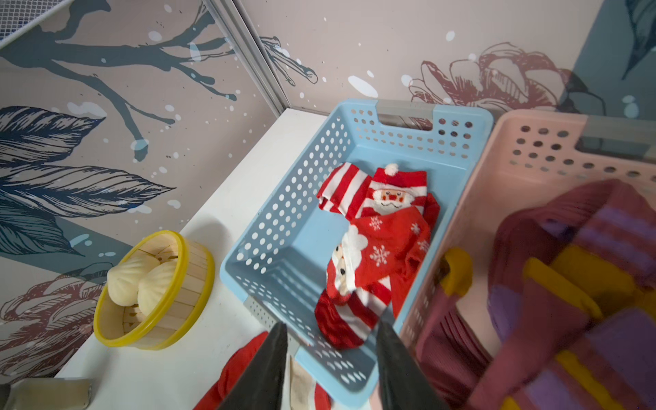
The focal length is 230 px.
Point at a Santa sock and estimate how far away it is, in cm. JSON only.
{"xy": [342, 192], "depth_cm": 34.0}
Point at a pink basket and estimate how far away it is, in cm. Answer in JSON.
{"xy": [531, 165], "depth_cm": 26.4}
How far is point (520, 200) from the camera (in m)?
0.268
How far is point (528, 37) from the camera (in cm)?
24.9
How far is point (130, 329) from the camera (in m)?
0.356
